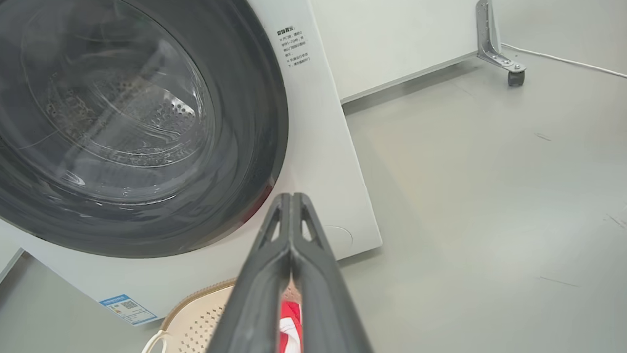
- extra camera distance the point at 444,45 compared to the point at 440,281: 506 mm
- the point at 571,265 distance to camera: 519 mm
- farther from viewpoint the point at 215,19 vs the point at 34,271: the point at 34,271
